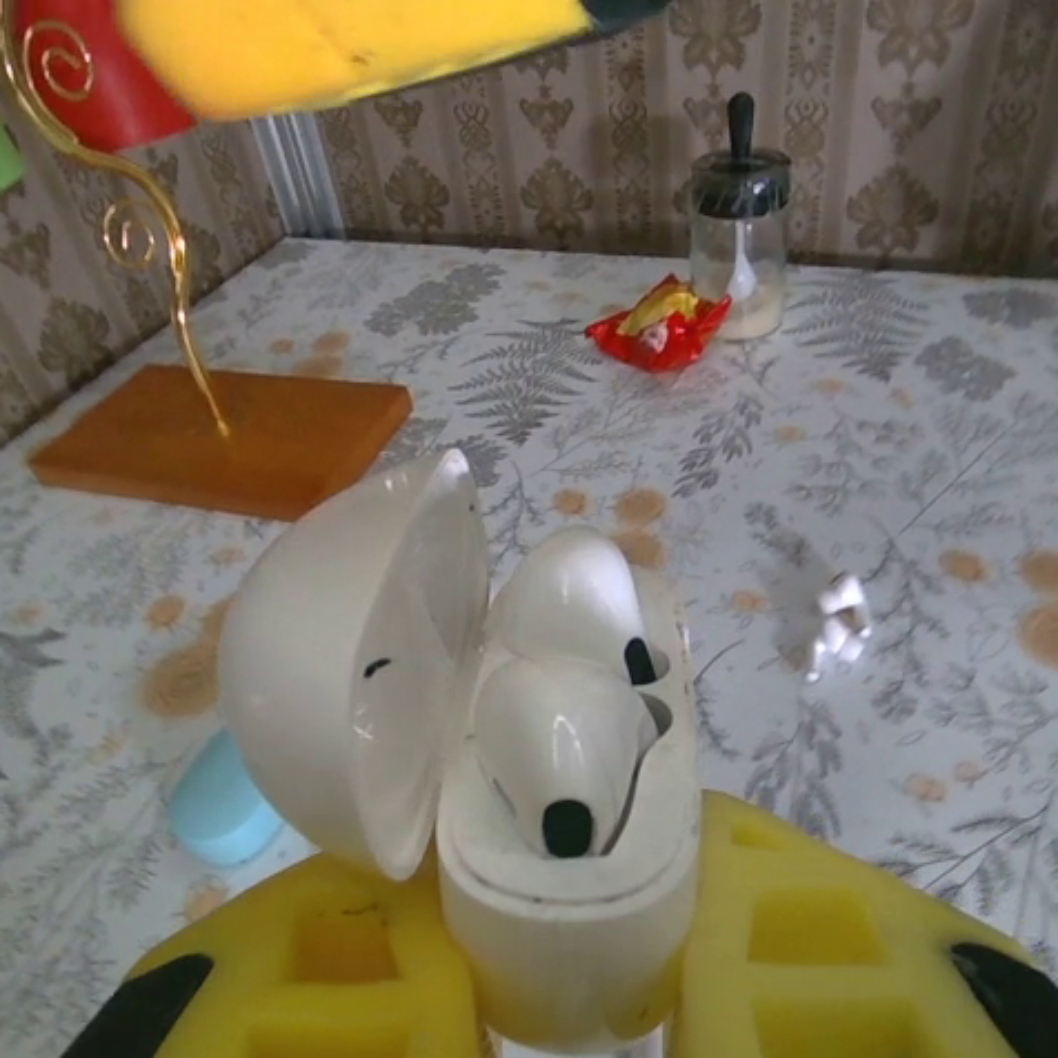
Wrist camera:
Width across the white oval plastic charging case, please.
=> Roughly 4.3 cm
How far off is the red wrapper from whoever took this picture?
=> Roughly 54.4 cm
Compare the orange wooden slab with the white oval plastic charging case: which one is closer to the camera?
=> The white oval plastic charging case
